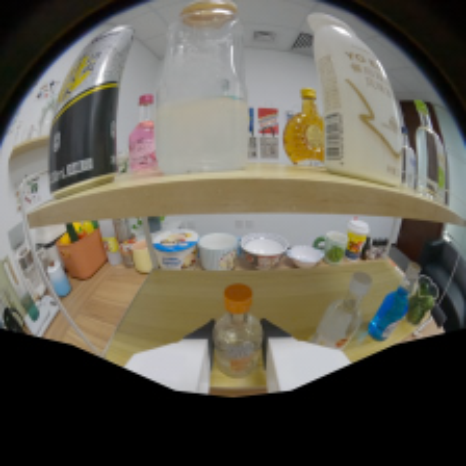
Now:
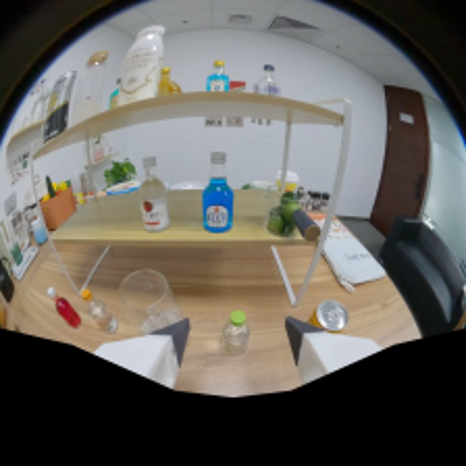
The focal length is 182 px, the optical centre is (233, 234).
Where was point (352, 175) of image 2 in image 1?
hidden
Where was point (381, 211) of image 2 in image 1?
[407, 234]
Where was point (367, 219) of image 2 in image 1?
[394, 244]
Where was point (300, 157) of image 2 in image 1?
hidden
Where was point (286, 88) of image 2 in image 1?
hidden
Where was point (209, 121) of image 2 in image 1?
hidden
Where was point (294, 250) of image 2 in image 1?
hidden
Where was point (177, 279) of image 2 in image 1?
hidden
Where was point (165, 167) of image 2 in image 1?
hidden
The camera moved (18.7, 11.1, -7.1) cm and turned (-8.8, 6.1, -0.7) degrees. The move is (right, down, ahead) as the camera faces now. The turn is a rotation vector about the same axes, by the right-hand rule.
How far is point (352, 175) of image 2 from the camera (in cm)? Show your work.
Same point in image 1: hidden, so can't triangulate
Estimated depth: about 203.2 cm
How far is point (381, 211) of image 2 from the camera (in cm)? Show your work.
Same point in image 1: (407, 234)
Lens distortion: too large to triangulate
Estimated depth: about 211.4 cm
